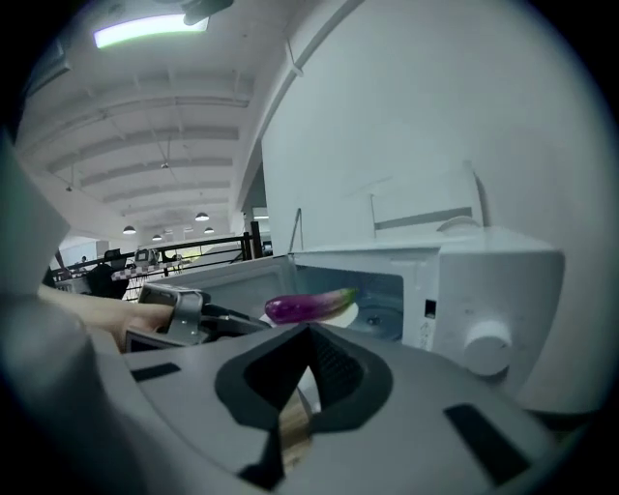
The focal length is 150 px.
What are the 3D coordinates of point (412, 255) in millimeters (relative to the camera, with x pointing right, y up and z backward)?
(103, -7, -132)

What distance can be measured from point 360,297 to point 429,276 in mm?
392

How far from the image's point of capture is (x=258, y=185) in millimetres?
2864

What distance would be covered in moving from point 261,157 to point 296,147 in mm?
1364

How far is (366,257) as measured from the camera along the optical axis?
18.2 centimetres

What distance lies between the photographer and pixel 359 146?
51.1 cm

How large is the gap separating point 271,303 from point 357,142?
65.6 centimetres

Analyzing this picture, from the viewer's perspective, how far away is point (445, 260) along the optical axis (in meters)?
0.085

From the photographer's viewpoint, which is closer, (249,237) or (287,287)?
(287,287)

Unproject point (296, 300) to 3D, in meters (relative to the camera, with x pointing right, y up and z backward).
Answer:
(-0.025, -0.087, -0.239)

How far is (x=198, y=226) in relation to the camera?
5.314 meters

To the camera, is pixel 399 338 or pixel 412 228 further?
pixel 412 228

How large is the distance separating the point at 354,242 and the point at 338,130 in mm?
541

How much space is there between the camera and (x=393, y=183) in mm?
433

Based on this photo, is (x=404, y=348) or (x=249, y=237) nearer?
(x=404, y=348)

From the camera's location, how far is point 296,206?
1.013 metres

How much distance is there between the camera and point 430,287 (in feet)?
0.385

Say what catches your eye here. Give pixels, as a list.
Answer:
- round white knob [487,341]
